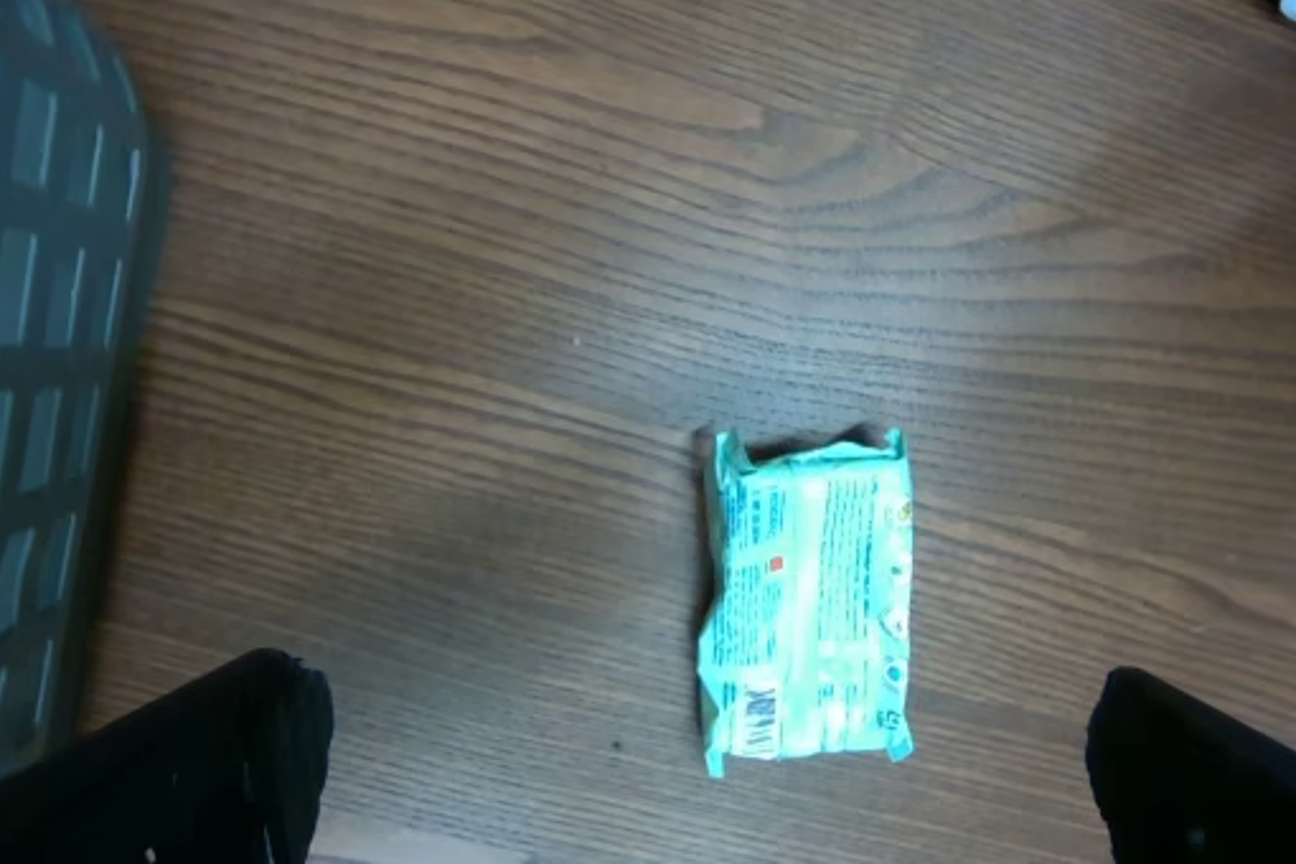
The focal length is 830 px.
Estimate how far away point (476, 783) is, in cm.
29.6
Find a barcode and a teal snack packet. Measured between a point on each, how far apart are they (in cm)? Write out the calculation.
Barcode: pixel (761, 735), depth ≈ 29.1 cm
Teal snack packet: pixel (806, 634), depth ≈ 28.5 cm
Offset across the image ≈ 4.1 cm
Depth offset = 29.1 - 28.5 = 0.6 cm
Distance = √(offset across the image² + depth offset²) = √(4.1² + 0.6²) = 4.1 cm
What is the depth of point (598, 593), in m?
0.30
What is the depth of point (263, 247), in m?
0.28
